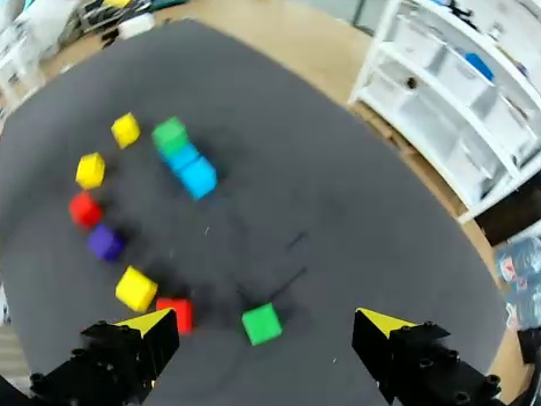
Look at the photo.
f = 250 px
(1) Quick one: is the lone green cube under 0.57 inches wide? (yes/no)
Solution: no
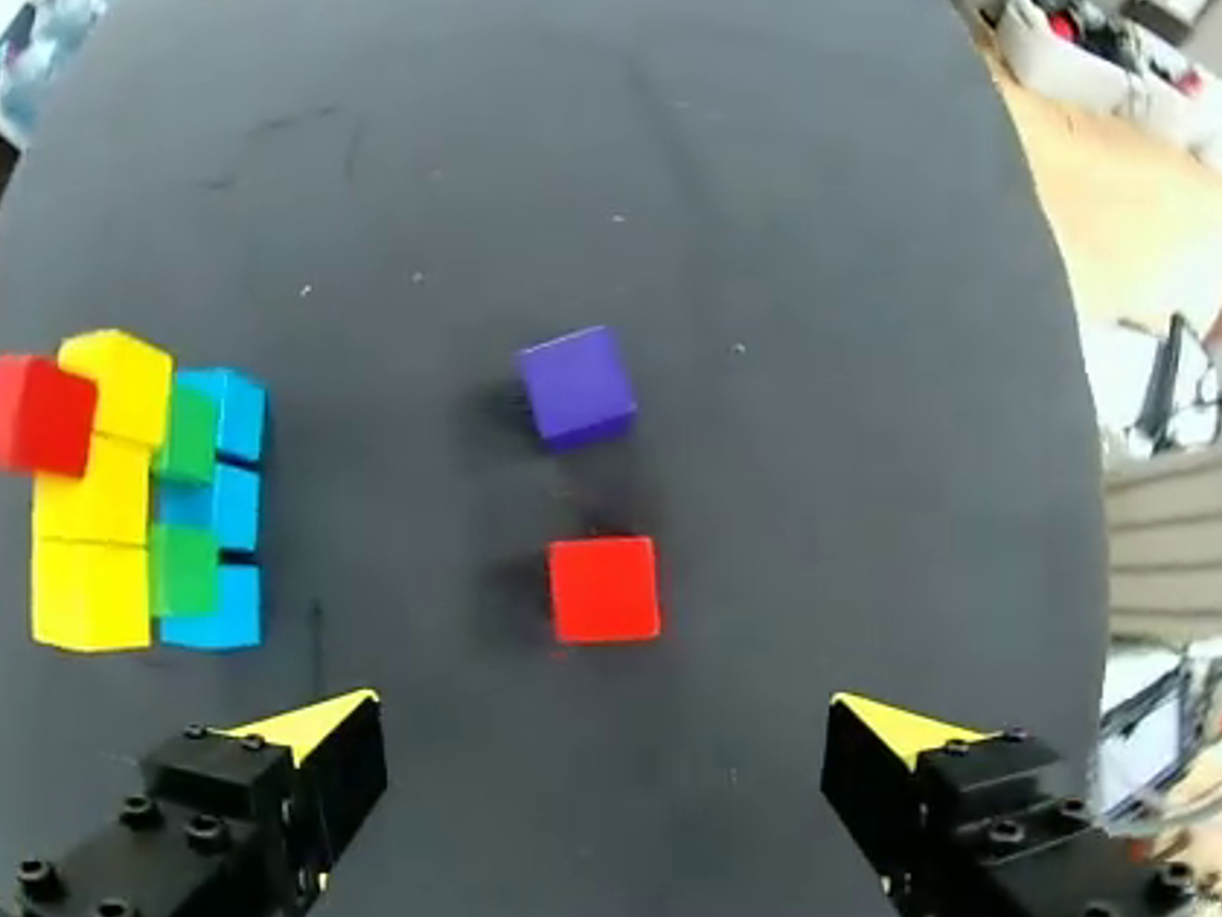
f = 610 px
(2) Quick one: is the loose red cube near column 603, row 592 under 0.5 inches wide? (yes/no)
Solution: no
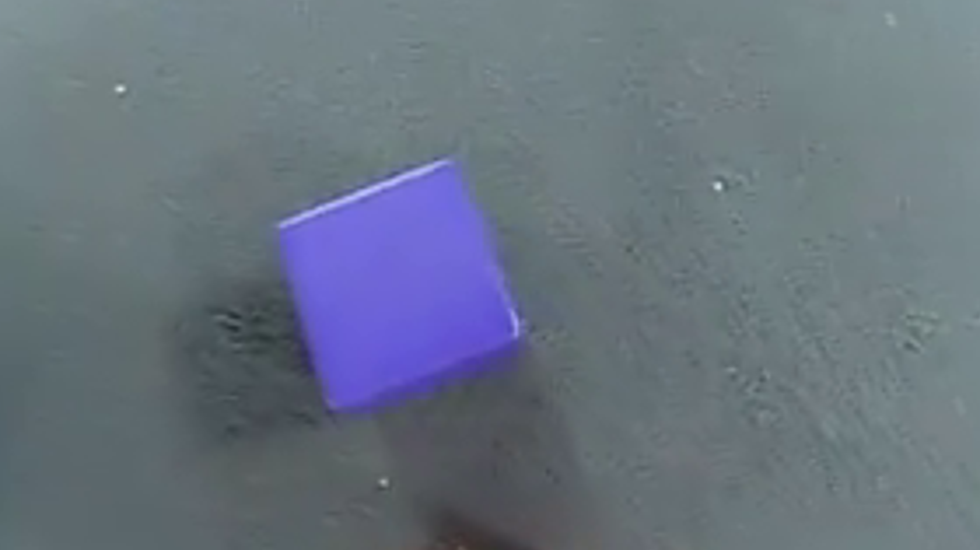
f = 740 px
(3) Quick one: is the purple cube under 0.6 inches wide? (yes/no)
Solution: no
